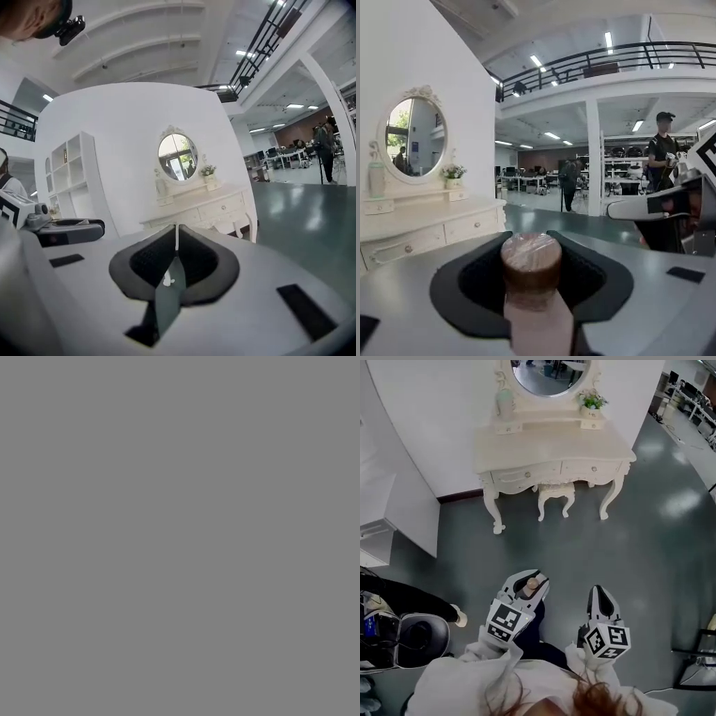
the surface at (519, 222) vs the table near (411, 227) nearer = the table near (411, 227)
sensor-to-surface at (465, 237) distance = 0.73 m
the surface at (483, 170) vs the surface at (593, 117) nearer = the surface at (483, 170)
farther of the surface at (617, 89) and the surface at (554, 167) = the surface at (554, 167)
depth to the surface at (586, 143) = 4.67 m
